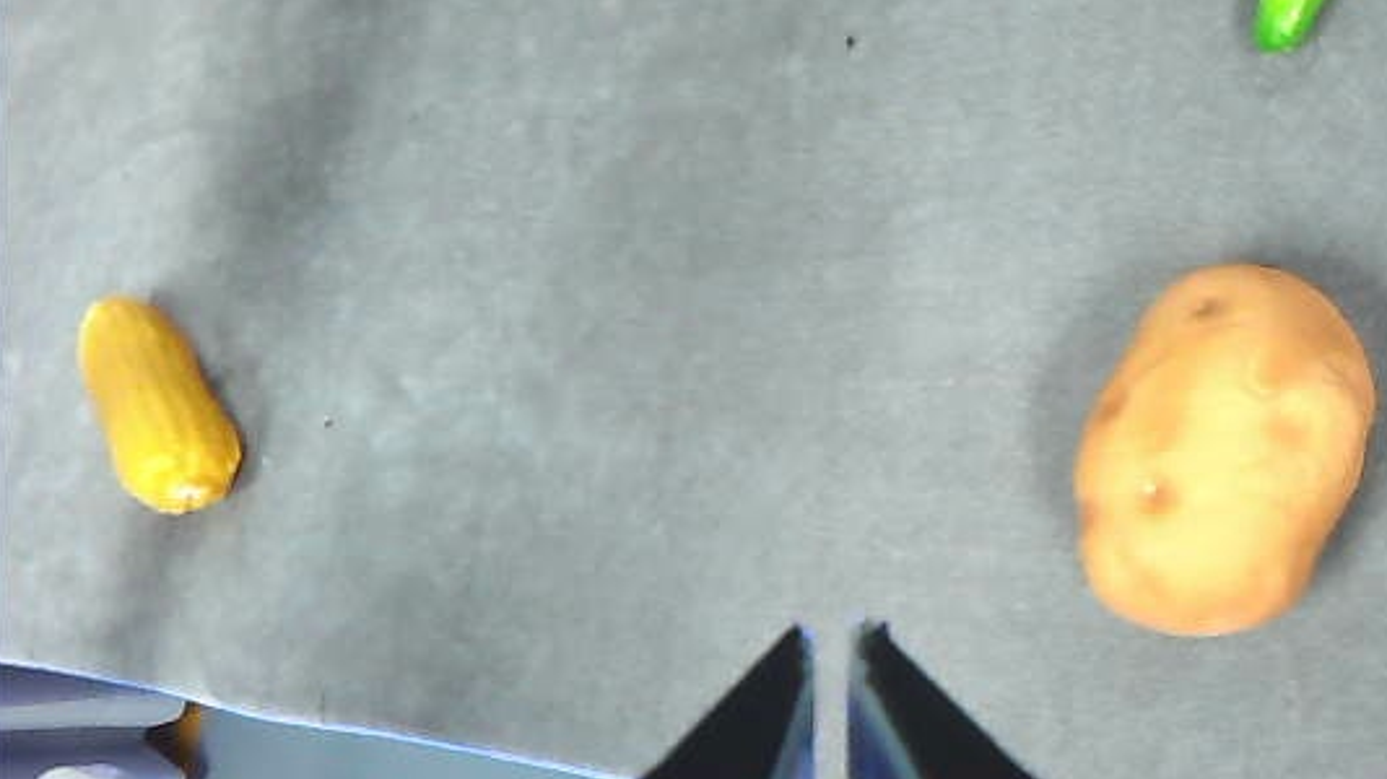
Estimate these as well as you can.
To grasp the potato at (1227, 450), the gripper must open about 6.2 centimetres.
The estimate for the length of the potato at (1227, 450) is 9.1 centimetres.
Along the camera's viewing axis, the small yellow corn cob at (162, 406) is 51.1 centimetres out.
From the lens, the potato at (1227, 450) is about 26.5 centimetres away.
